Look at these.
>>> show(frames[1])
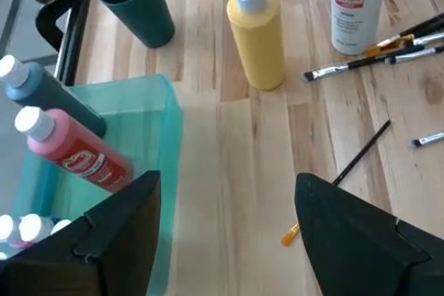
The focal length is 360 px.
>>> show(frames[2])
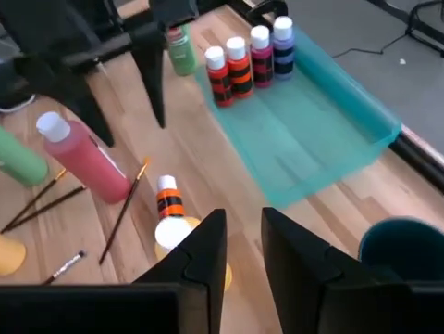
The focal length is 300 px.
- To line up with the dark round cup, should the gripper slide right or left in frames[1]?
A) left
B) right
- A
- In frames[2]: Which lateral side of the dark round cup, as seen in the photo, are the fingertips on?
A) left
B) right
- A
